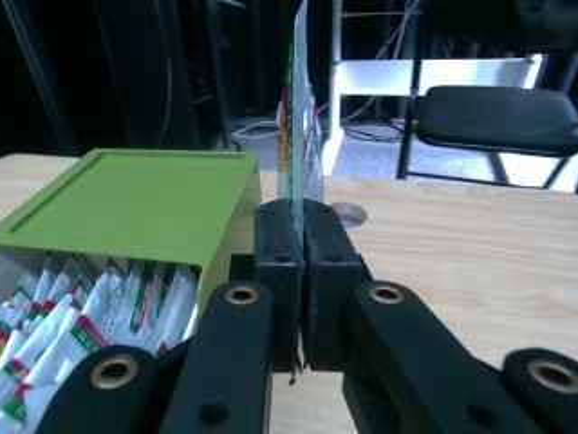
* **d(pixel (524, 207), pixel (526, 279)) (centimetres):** 11.7
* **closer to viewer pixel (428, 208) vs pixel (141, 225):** pixel (141, 225)
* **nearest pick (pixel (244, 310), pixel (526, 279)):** pixel (244, 310)
